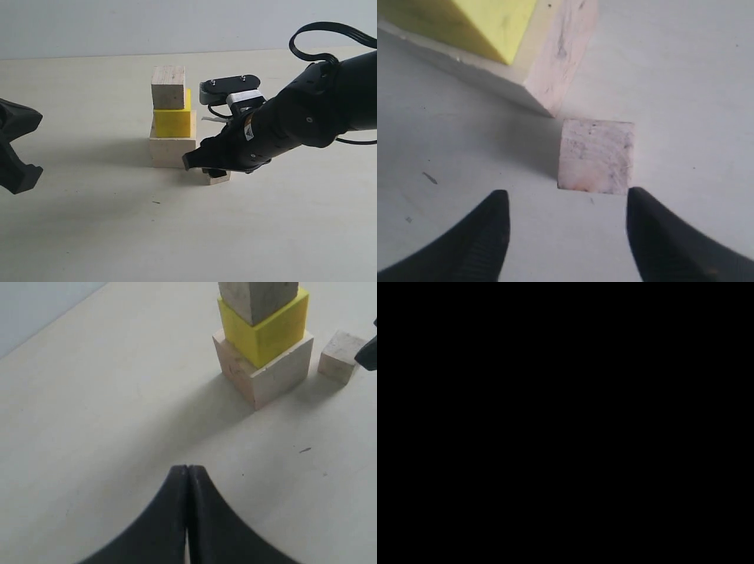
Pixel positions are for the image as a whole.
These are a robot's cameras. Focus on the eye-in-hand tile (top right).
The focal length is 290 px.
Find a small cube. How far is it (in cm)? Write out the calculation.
Position in the image: (596, 156)
Opposite edges: (560, 153), (632, 159)
Size in pixels = sqrt((632 - 560)**2 + (159 - 153)**2) = 72 px
Real size ~ 3.8 cm
Depth = focal length * real size / size in pixels = 290 * 3.8 / 72 = 15.3 cm
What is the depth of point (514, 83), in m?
0.13
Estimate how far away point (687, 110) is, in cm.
19.0
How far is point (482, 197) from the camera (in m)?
0.20
